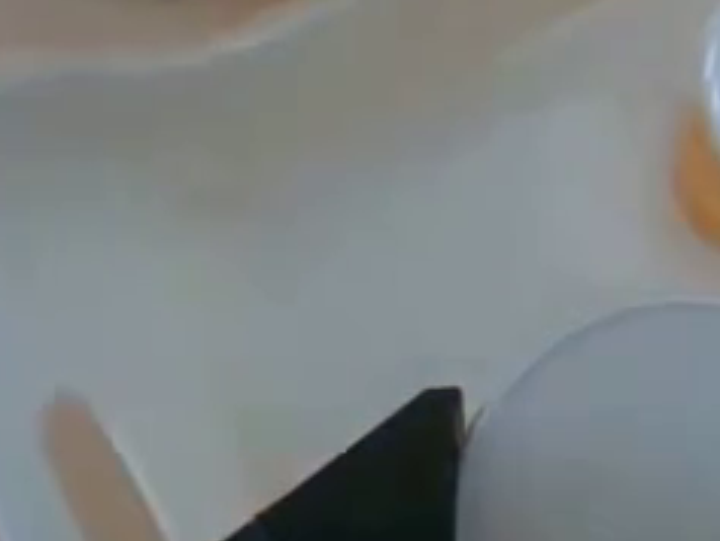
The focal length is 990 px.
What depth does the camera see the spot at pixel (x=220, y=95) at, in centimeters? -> 17.5 cm
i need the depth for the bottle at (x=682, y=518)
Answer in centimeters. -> 8.6 cm
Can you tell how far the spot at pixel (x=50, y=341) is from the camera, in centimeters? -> 15.8 cm
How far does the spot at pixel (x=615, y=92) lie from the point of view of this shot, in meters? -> 0.198 m
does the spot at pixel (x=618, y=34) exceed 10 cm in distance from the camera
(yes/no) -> Yes
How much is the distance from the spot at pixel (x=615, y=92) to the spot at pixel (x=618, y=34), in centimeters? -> 1.2 cm
